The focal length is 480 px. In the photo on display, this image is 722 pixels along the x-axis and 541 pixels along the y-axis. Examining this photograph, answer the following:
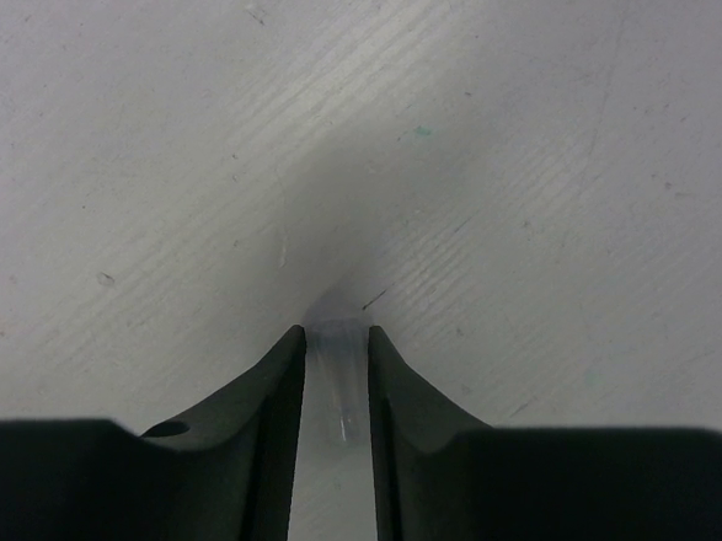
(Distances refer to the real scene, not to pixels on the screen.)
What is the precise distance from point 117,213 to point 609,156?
14.4 cm

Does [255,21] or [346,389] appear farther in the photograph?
[346,389]

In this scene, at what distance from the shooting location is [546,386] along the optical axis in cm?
15.5

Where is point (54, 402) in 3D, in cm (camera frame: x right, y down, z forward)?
(-9.8, 4.2, 15.0)

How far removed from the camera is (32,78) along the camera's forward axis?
12.8 centimetres

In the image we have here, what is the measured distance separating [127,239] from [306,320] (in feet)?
0.190

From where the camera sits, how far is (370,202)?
0.140 m

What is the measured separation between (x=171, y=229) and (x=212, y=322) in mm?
30

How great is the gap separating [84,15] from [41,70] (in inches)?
0.75

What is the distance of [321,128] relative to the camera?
13.4 centimetres

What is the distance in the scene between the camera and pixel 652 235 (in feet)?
0.476

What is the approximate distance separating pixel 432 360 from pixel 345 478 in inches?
2.01

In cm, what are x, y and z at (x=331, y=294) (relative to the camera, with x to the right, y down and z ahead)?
(-0.9, 0.7, 14.5)

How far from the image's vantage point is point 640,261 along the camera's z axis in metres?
0.147

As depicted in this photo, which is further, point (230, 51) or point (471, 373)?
point (471, 373)

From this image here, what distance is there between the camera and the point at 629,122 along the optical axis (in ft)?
0.451

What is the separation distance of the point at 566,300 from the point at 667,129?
5.7 cm

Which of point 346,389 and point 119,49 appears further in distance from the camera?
point 346,389

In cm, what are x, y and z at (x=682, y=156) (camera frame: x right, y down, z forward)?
(9.4, -3.3, 14.0)

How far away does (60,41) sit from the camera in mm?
127

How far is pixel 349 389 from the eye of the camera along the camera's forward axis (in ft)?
0.501
